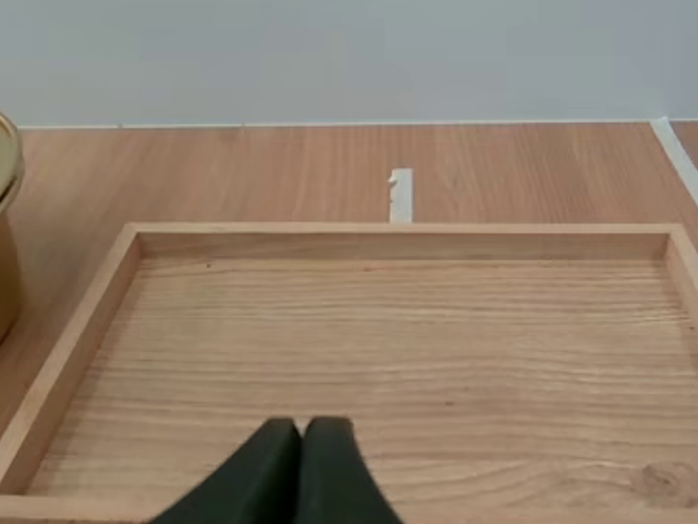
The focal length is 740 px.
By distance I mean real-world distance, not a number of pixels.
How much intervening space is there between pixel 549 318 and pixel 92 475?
0.610ft

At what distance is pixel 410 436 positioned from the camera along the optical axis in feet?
0.87

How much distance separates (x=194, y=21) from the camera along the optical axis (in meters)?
0.45

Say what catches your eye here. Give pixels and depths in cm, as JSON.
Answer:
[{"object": "wooden tray", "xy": [461, 471], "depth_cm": 25.0}]

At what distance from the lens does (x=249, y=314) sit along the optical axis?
323 mm

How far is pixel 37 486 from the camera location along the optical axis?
256mm

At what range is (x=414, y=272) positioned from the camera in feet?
1.11

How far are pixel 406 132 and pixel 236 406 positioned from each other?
24.5 centimetres

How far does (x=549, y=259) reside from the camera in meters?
0.34

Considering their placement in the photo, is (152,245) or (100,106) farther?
(100,106)

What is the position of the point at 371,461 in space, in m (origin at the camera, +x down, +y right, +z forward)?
(0.069, 0.008, 0.255)

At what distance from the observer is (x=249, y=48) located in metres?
0.46

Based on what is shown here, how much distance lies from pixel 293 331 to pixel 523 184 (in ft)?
0.57

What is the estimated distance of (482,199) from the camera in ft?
1.32

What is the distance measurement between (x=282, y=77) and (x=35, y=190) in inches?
6.33

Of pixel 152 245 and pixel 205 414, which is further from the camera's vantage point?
pixel 152 245

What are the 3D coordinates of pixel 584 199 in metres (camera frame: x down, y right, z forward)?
(-0.034, 0.128, 0.396)

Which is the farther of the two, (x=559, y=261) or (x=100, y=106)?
(x=100, y=106)
